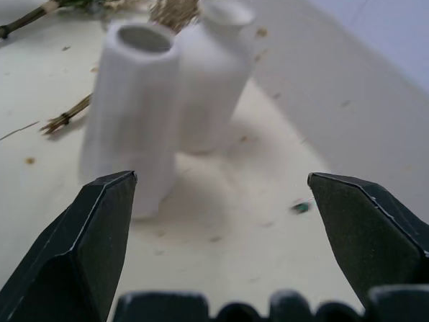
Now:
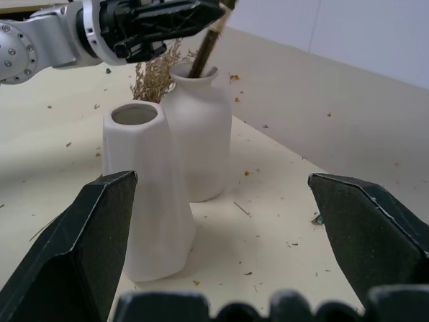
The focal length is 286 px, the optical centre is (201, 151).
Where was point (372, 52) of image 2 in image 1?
[412, 53]
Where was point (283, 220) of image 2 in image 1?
[265, 198]
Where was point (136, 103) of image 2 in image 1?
[150, 28]
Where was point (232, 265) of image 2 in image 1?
[201, 227]
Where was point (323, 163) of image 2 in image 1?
[322, 153]
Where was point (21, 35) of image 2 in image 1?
out of view
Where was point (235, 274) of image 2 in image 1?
[201, 236]
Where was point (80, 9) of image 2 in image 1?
out of view
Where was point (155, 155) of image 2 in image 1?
[155, 95]
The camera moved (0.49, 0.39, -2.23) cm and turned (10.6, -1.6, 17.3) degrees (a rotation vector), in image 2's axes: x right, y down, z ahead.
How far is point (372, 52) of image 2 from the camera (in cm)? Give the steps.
Same point in image 1: (412, 53)
Lens distortion: small
Without the rotation = (412, 53) rotated by (-10.6, 1.6, -17.3) degrees = (381, 51)
Parallax in x = 381 − 372 = 9 px, too small to triangulate
Depth by eye ≈ 60.1 cm
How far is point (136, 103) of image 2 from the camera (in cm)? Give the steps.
Same point in image 1: (150, 28)
Lens distortion: small
Without the rotation = (150, 28) rotated by (-10.6, 1.6, -17.3) degrees = (136, 104)
Parallax in y = 104 − 103 = 1 px, too small to triangulate
Depth by eye ≈ 19.7 cm
